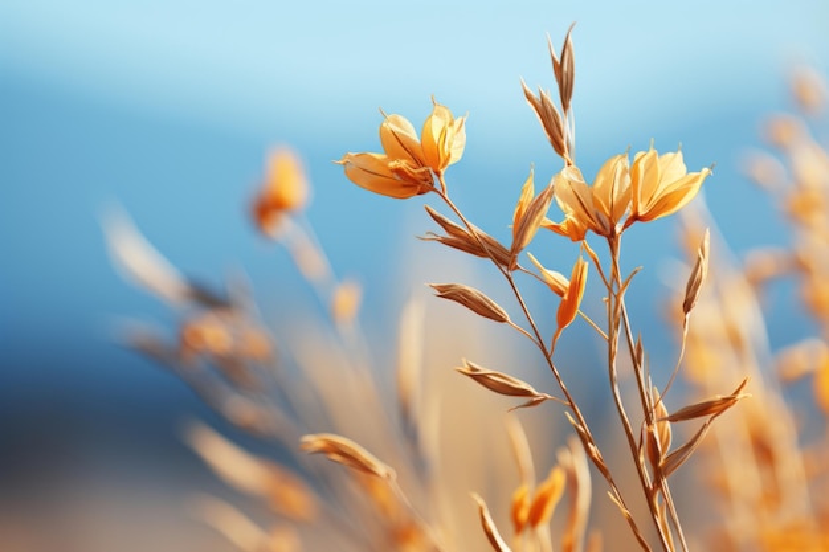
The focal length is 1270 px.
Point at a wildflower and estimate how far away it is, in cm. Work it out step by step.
Position in the image: (409, 155)
Edge pixels: (352, 182), (464, 127)
Span in the image = sqrt((464 - 352)^2 + (182 - 127)^2) = 125 px
Actual span ≈ 2.6 cm
Depth = focal length * actual span / span in the image = 1270 * 2.6 / 125 = 26.4 cm
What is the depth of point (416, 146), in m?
0.270
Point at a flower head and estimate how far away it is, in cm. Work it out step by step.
Position in the image: (624, 193)
Edge pixels: (544, 221), (709, 170)
Span in the image = sqrt((709 - 544)^2 + (221 - 170)^2) = 173 px
Actual span ≈ 3.6 cm
Depth = focal length * actual span / span in the image = 1270 * 3.6 / 173 = 26.4 cm
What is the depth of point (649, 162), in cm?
26.3
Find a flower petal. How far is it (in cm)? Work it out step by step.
Position in the image: (378, 175)
Edge pixels: (342, 159), (424, 192)
Span in the image = sqrt((424 - 342)^2 + (192 - 159)^2) = 88 px
Actual span ≈ 1.9 cm
Depth = focal length * actual span / span in the image = 1270 * 1.9 / 88 = 27.4 cm
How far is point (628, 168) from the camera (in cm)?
26.7
